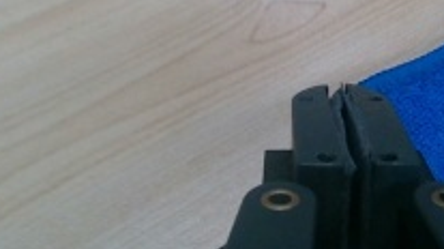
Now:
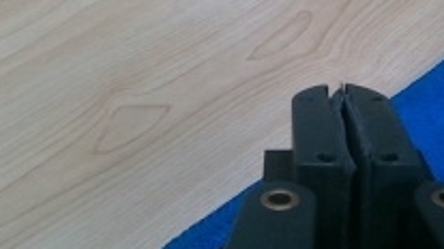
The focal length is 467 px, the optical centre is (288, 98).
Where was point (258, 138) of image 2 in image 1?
[422, 40]
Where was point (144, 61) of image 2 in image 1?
out of view
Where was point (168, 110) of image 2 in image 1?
[324, 7]
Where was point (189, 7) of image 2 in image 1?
out of view
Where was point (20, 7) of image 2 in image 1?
out of view
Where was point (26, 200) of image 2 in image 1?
[185, 80]
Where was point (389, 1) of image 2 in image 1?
out of view
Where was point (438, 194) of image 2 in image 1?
on the gripper
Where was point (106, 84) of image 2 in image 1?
out of view
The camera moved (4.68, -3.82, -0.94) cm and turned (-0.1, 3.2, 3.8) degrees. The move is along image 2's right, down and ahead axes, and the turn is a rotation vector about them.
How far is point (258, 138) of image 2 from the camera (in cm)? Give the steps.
Match in image 1: (422, 40)
Lens distortion: small
With the camera's turn undone = (422, 40) rotated by (0.1, -3.2, -3.8) degrees = (390, 32)
Disparity in x = 390 - 258 = 132 px
Pixels from centre = 390 - 288 = 102 px
Depth = (focal length * move right - pixels from centre * move ahead) / disparity = (467 * 4.68 - 102 * (-0.94)) / 132 = (2185.56 - (-95.88)) / 132 = 2281.44 / 132 = 17.3 cm
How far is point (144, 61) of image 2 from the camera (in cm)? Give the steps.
Match in image 1: out of view, so can't triangulate
Depth ~ 18.9 cm
